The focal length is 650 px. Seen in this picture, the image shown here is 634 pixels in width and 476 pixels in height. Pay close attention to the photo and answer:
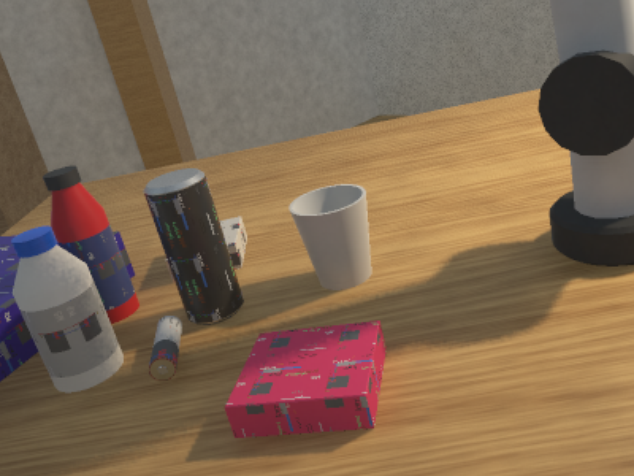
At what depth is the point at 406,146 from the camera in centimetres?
95.1

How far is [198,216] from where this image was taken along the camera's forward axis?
0.555 m

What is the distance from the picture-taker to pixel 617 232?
0.505 meters

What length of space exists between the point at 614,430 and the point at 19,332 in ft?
1.639

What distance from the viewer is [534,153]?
0.803 m

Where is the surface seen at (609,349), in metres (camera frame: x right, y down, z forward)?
(0.196, 0.075, 0.430)

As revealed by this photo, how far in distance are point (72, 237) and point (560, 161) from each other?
1.780ft

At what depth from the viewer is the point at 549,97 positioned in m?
0.494

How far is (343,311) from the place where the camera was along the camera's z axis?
56.0cm

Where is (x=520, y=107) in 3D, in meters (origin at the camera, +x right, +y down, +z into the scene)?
(0.323, -0.207, 1.006)

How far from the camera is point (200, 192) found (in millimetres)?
553

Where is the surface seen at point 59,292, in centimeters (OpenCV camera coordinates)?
(-19.7, 4.1, 51.5)

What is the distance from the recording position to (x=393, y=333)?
51.0 cm

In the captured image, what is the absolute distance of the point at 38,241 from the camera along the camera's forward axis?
0.512 m
